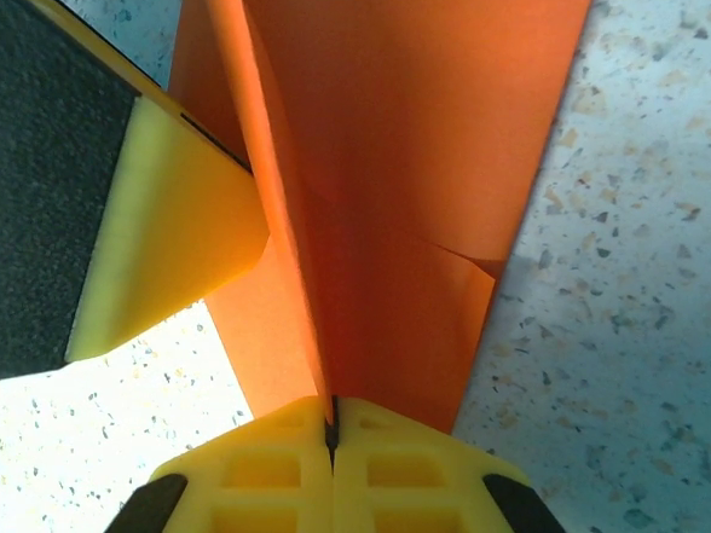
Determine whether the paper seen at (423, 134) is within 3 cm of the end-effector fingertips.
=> No
